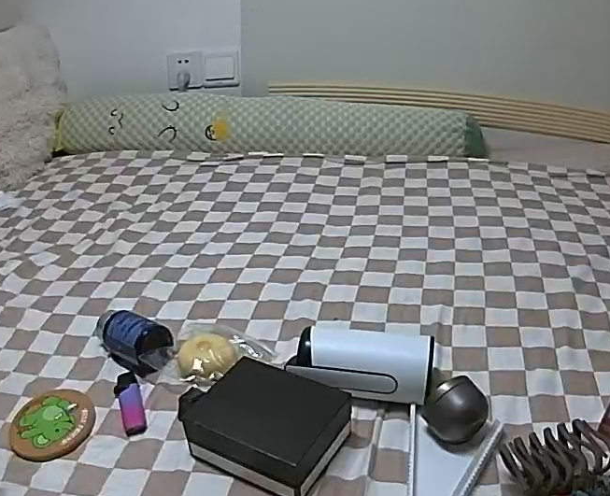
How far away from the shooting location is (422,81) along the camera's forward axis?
48.06 inches

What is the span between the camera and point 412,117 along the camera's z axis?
115.3 cm

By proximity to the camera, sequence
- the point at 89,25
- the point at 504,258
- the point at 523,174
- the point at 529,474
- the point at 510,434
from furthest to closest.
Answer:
1. the point at 89,25
2. the point at 523,174
3. the point at 504,258
4. the point at 510,434
5. the point at 529,474

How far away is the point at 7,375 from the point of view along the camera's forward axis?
1.990ft

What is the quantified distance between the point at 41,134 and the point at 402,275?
34.44 inches

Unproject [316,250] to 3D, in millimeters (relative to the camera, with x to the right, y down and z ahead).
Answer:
(16, 4, 813)

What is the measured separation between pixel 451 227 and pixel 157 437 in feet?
1.820

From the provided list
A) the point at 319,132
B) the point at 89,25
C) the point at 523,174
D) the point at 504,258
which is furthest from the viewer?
the point at 89,25

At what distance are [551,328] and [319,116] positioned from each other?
27.56 inches

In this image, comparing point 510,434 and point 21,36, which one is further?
point 21,36

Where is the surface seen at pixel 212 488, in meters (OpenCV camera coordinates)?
(-0.082, 0.198, 0.452)

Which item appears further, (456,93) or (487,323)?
(456,93)

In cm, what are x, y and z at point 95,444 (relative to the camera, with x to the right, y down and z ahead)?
(-20.7, 17.8, 50.9)

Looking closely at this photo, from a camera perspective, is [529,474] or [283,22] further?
[283,22]

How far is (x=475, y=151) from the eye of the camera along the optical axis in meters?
1.180

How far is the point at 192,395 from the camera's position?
53.2 centimetres

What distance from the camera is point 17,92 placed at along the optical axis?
1.096 metres

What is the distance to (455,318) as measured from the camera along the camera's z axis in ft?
2.151

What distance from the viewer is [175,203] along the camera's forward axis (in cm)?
99.5

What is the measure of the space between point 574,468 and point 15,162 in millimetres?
1142

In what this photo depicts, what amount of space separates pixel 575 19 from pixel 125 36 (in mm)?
997

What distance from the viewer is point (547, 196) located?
3.164ft

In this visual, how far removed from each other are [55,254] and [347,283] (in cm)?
46.2
